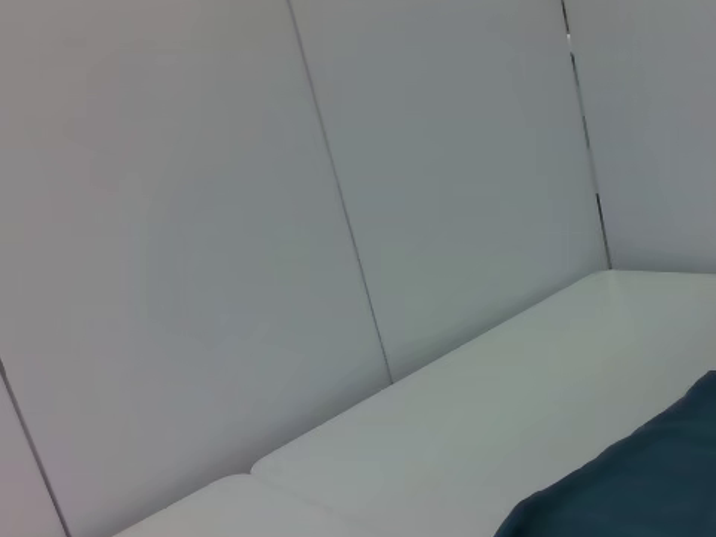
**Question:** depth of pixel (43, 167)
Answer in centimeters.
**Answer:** roughly 83.5cm

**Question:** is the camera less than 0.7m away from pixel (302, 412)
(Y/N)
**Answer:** N

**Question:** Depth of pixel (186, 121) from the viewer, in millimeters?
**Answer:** roughly 900mm

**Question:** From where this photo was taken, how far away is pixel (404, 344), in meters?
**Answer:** roughly 1.068m

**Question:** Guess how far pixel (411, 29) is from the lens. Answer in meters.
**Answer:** roughly 1.032m

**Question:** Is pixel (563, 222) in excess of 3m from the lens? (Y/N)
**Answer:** N

